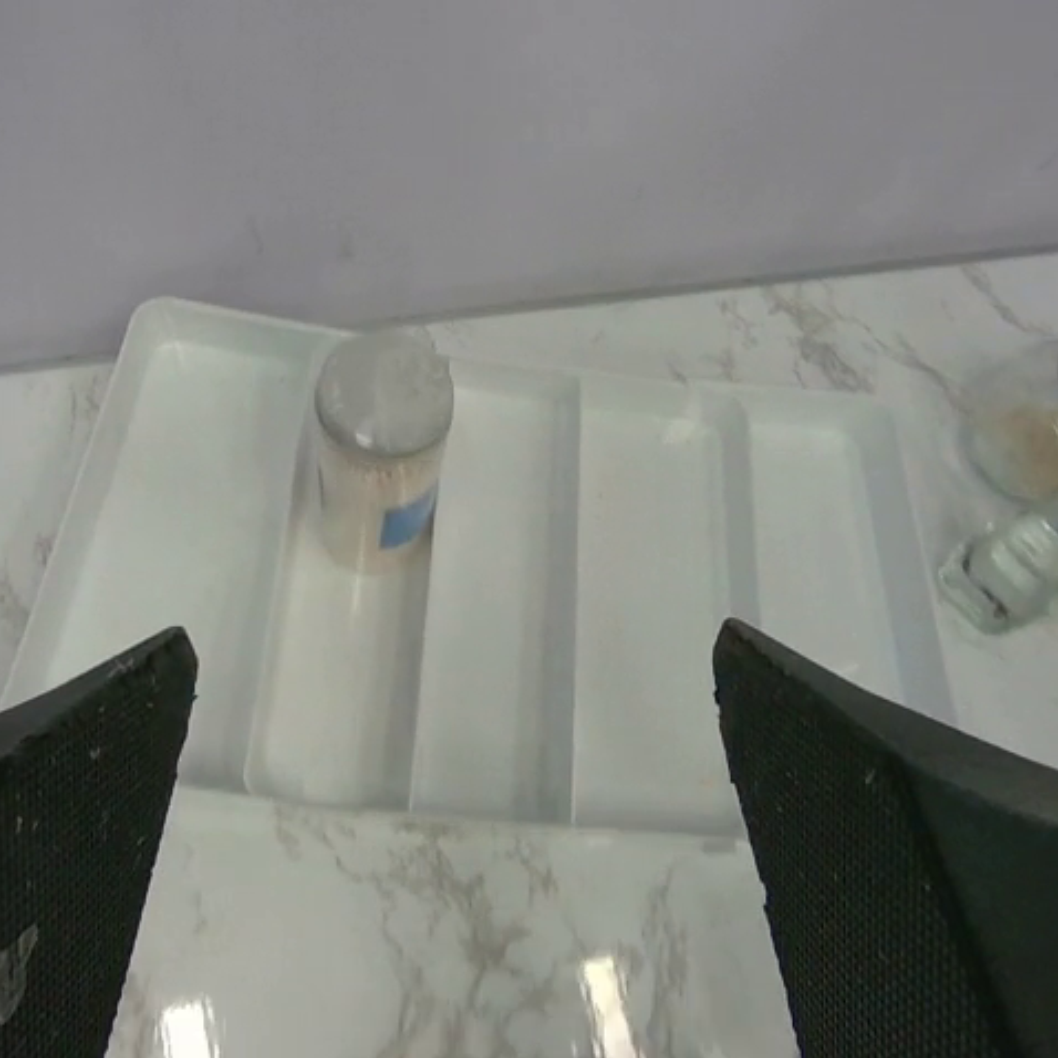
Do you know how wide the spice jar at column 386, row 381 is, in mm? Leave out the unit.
54
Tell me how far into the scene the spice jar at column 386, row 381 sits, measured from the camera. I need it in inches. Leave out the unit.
14.3
